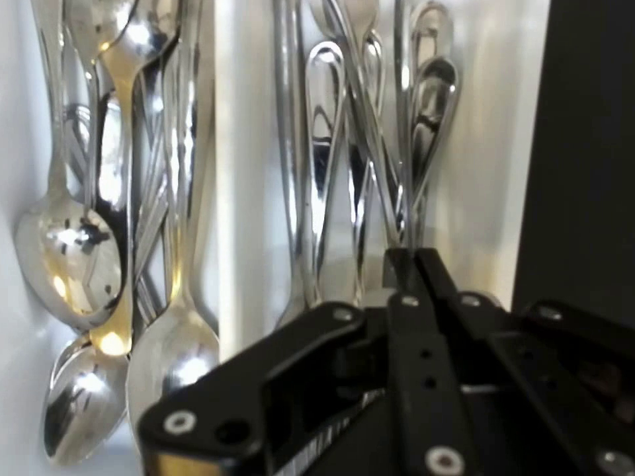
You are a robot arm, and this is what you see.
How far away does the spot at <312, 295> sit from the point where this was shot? Approximately 20.6 cm
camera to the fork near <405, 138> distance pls Approximately 19.3 cm
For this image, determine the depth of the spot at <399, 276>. Approximately 14.7 cm
